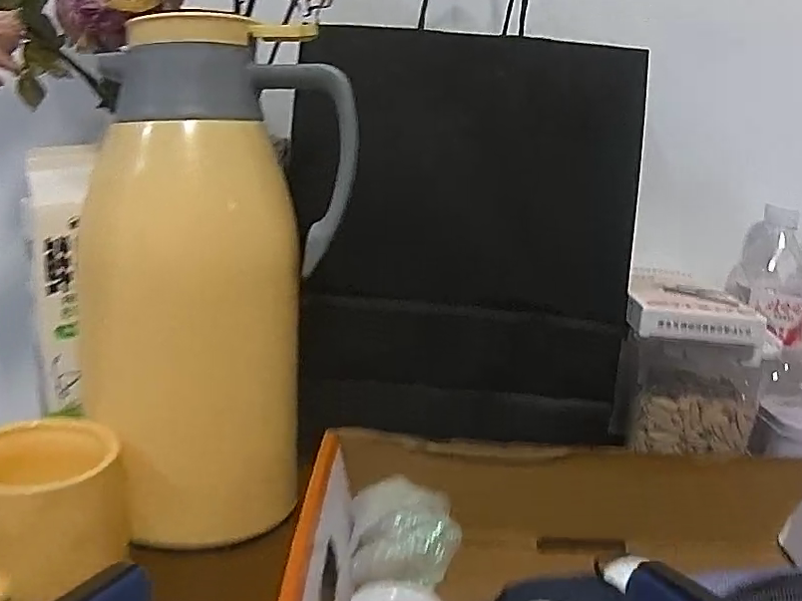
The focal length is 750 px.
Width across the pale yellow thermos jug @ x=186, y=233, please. 13 centimetres
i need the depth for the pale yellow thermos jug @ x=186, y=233 38 centimetres
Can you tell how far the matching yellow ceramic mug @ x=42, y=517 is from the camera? 34 centimetres
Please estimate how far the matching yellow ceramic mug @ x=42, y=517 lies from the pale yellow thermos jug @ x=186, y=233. 17 centimetres
